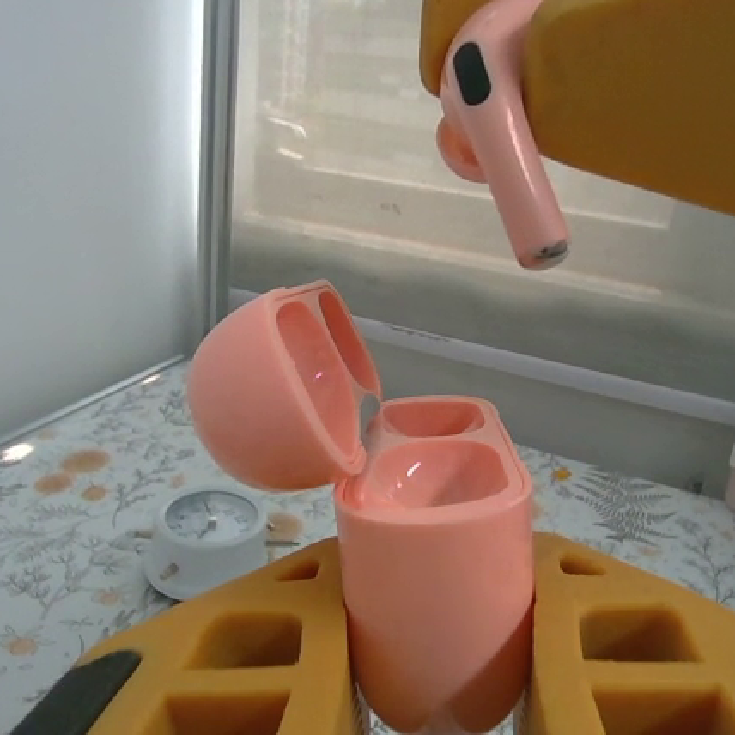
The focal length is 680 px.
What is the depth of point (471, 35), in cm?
7.3
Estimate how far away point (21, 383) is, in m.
0.699
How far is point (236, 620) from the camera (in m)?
0.070
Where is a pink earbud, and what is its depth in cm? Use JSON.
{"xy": [486, 138], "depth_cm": 7.3}
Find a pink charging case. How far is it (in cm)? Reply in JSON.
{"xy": [284, 383], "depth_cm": 6.4}
